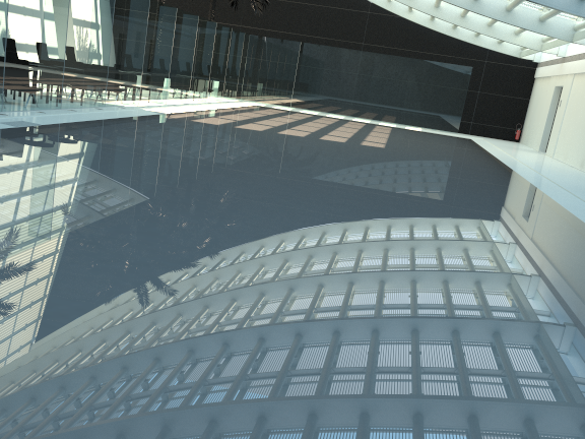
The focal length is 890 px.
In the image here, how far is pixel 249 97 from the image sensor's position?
39246mm

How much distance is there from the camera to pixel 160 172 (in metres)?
11.4

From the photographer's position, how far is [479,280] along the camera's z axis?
757 cm

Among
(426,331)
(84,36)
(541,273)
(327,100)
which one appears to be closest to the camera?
(426,331)

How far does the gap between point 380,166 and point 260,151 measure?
2.44 m

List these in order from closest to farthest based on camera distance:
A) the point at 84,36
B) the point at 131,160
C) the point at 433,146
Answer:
1. the point at 131,160
2. the point at 84,36
3. the point at 433,146

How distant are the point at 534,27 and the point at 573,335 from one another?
861 inches

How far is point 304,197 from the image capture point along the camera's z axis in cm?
1110

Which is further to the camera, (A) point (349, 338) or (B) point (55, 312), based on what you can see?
(A) point (349, 338)

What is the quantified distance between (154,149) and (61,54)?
17.7 ft

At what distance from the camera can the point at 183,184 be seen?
10562 millimetres

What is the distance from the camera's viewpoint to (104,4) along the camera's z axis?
20306mm

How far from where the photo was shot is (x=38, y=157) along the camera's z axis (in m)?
11.0

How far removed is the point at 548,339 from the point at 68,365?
3.35 meters

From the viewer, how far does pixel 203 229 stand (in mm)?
7894

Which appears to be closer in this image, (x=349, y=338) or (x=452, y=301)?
(x=349, y=338)

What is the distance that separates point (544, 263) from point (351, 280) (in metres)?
3.04

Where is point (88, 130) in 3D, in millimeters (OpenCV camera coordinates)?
(-3490, -1509, 15396)

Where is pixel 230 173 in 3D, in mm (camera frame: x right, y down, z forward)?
(-866, -620, 12423)

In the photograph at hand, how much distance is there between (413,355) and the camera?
5.04 m

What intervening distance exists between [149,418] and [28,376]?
0.62 metres

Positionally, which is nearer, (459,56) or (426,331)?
(426,331)

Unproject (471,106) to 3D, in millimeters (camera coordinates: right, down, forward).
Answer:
(7483, -4617, 39502)
